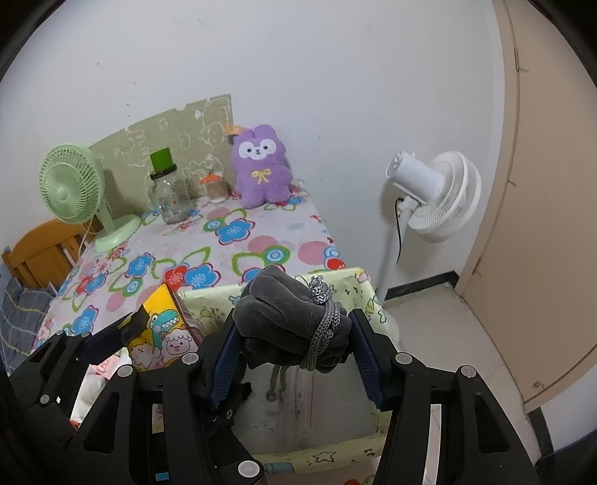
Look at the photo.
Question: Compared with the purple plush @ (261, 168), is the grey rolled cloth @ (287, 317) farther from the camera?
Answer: No.

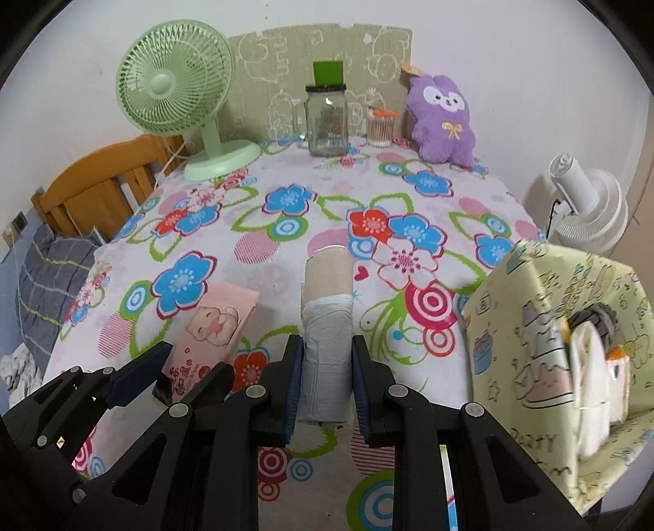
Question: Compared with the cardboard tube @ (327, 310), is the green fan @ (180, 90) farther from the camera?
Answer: Yes.

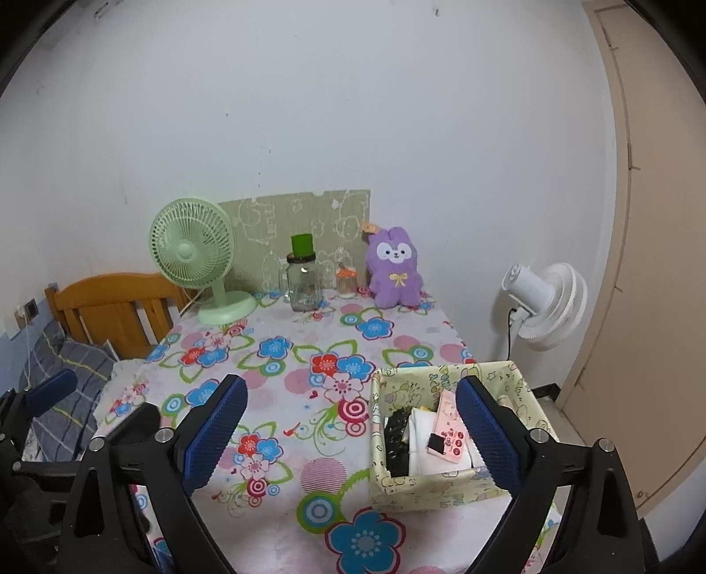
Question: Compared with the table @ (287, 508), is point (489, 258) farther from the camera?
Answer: Yes.

